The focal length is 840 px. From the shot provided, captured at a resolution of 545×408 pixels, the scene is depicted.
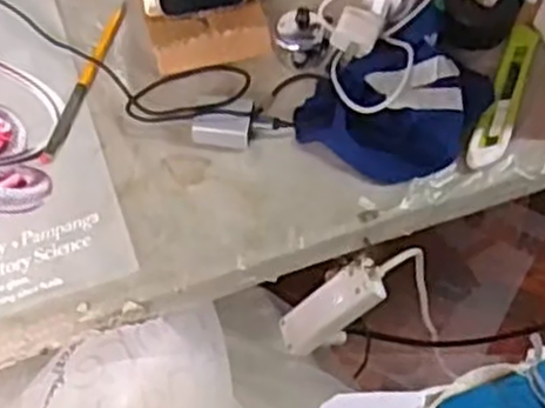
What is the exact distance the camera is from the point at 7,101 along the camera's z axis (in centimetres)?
74.5

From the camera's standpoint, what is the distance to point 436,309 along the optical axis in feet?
4.801

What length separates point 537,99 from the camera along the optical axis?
74.4 cm

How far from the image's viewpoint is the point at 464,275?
1515mm

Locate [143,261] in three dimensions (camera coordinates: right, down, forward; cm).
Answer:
(-10.3, 4.6, 66.2)

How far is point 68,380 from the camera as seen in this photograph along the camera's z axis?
80.7cm

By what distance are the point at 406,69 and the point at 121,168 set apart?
0.252 meters

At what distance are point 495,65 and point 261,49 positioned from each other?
0.682ft

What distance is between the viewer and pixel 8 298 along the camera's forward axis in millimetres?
646

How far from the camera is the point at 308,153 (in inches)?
28.26

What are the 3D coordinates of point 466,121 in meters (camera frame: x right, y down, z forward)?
(0.159, -0.067, 0.710)

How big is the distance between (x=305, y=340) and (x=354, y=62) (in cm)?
26.6

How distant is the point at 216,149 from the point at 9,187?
18.0 centimetres

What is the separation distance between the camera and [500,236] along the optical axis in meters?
1.551

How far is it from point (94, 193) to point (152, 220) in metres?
0.058

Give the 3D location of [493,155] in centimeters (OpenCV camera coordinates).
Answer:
(18.2, -3.9, 71.1)

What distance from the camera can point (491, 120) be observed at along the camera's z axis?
718 millimetres
